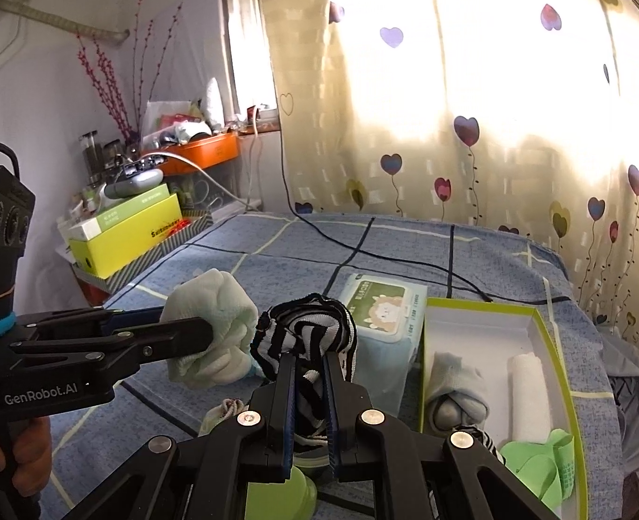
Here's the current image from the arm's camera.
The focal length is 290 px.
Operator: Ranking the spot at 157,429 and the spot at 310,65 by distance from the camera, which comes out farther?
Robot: The spot at 310,65.
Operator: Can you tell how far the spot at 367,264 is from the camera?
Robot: 460 millimetres.
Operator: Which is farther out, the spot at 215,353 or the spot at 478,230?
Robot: The spot at 478,230.
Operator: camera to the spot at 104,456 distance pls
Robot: 176 millimetres.
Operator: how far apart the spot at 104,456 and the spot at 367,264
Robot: 446 millimetres.
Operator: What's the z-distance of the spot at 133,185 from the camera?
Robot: 530 millimetres.
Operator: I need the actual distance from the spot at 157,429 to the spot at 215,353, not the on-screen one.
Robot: 173 millimetres.
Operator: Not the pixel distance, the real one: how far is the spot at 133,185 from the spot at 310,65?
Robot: 452 millimetres.
